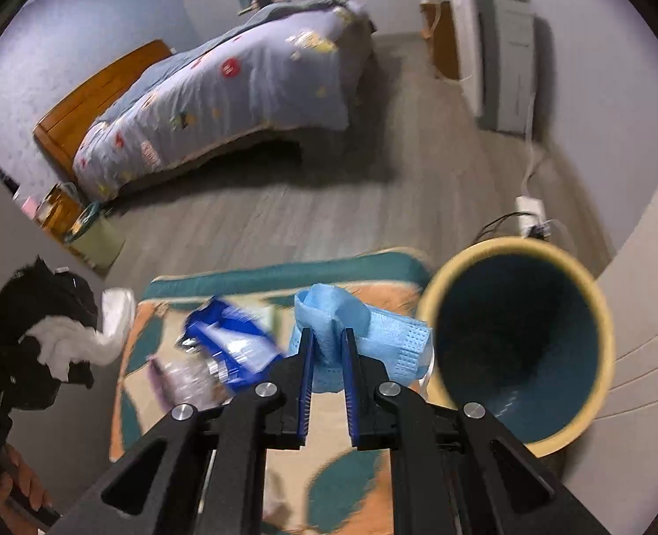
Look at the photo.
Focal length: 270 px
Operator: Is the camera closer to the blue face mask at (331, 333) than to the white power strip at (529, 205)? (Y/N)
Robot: Y
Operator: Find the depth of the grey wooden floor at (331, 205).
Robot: around 80 centimeters
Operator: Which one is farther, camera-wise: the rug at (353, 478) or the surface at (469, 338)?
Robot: the surface at (469, 338)
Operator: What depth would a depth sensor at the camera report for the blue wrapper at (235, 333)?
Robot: around 30 centimeters
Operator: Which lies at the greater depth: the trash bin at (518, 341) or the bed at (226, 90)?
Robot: the bed
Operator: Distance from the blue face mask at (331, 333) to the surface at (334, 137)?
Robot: around 86 centimeters
